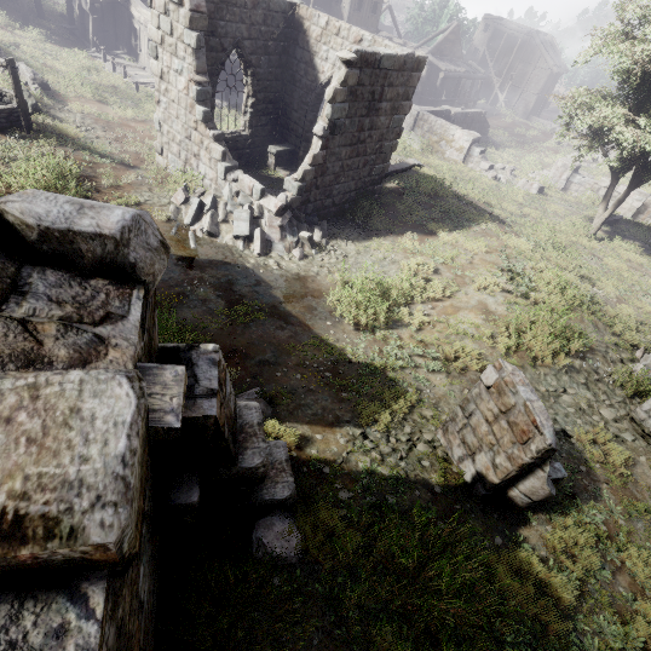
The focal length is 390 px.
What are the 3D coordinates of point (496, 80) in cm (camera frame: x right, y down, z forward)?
(2470, -3520, 5860)

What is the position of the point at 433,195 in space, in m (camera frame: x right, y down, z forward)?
(4.61, -5.49, 16.96)

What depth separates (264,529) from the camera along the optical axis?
4420 millimetres

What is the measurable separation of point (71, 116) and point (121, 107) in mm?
3404

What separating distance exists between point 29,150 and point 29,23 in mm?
18759

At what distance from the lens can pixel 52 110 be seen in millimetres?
15392

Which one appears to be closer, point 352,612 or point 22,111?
point 352,612

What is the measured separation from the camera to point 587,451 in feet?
22.2

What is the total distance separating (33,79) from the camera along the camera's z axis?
1582 centimetres

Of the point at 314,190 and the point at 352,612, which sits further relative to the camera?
the point at 314,190

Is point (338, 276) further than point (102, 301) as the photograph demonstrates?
Yes

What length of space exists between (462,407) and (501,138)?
43.0 m

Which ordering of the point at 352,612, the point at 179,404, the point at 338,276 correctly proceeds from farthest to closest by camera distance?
the point at 338,276
the point at 352,612
the point at 179,404

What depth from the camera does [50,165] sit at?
10.9 metres

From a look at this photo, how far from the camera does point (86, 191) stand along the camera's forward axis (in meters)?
11.3

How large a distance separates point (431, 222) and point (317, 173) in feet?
15.6

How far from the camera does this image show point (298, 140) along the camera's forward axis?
56.0ft

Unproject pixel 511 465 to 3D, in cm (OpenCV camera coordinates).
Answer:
(248, 188, 511)

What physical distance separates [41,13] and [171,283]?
32288 mm

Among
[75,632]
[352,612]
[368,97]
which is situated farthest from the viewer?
[368,97]

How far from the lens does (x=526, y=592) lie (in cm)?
452

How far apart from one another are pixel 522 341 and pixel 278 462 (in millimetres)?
6698

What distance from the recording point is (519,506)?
5.46 metres
